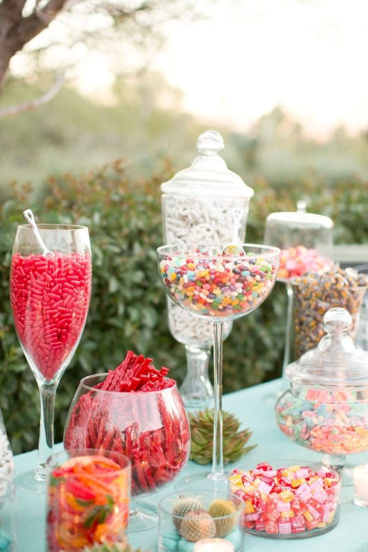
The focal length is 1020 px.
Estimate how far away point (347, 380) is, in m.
1.755
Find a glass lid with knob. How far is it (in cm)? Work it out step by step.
Location: (208, 172)
Edges: (164, 182), (252, 190)
Apparent size = sqrt((252 - 164)^2 + (190 - 182)^2) = 88 px
True size: about 18.4 cm
Distance from the camera = focal length * true size / apparent size = 1020 * 18.4 / 88 = 213.3 cm
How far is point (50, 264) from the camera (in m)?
1.703
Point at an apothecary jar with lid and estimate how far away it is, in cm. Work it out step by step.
Location: (203, 223)
Edges: (189, 406), (209, 130)
Apparent size = sqrt((209 - 189)^2 + (406 - 130)^2) = 277 px
True size: about 57.3 cm
Distance from the camera = focal length * true size / apparent size = 1020 * 57.3 / 277 = 211.0 cm
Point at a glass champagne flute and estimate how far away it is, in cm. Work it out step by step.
Location: (49, 315)
Edges: (39, 491), (54, 226)
Apparent size = sqrt((54 - 39)^2 + (491 - 226)^2) = 265 px
True size: about 44.9 cm
Distance from the camera = focal length * true size / apparent size = 1020 * 44.9 / 265 = 172.8 cm
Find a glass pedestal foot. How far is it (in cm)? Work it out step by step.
Location: (202, 482)
Edges: (174, 483), (227, 482)
Apparent size = sqrt((227 - 174)^2 + (483 - 482)^2) = 53 px
True size: about 9.2 cm
Distance from the camera = focal length * true size / apparent size = 1020 * 9.2 / 53 = 177.1 cm
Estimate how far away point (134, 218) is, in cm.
263.0
